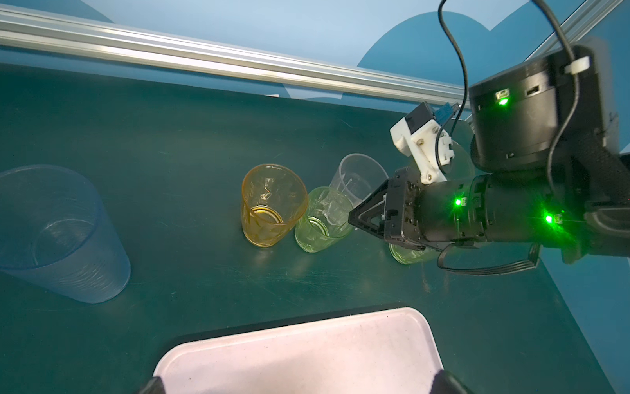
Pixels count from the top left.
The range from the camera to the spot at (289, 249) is 39 cm.
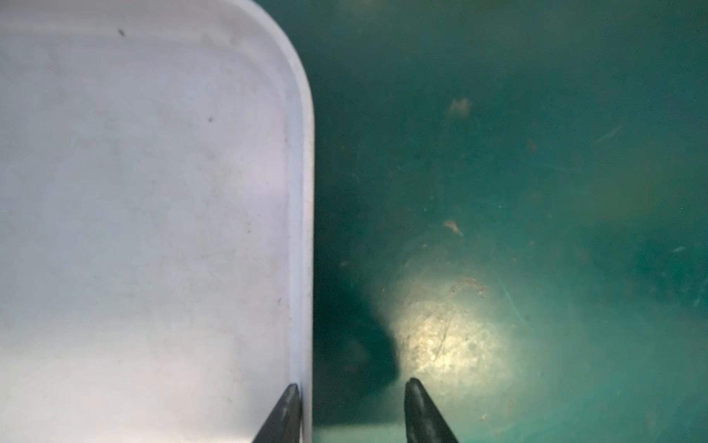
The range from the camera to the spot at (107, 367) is 9 cm.
